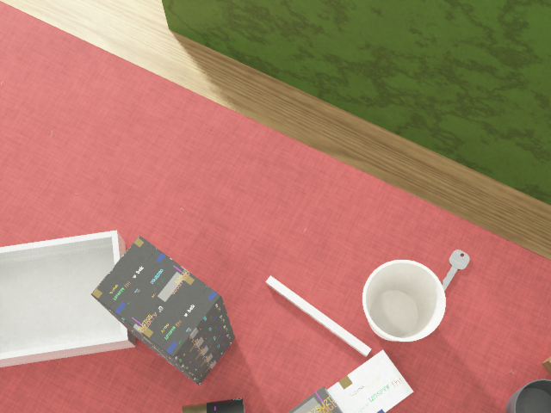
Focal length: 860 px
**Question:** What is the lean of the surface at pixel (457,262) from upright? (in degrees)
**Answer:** About 89°.

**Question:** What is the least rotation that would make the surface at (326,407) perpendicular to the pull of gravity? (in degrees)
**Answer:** About 23°.

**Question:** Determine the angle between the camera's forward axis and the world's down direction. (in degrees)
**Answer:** About 17°.

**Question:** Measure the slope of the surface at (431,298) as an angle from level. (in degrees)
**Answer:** About 81°.

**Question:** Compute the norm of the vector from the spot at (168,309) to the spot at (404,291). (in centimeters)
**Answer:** About 31.3cm.

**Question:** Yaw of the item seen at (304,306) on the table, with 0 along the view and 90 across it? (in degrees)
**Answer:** About 53°.

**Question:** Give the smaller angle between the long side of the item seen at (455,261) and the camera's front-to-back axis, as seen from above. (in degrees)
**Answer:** About 34°.

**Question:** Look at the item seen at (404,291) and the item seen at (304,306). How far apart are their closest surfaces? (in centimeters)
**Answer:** About 1.6cm.

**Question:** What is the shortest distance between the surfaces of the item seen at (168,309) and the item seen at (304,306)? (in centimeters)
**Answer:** About 6.5cm.

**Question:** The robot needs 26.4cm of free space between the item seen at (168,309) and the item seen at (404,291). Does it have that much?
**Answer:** No.

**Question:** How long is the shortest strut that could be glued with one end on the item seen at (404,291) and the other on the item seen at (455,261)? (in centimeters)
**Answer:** About 2.5cm.

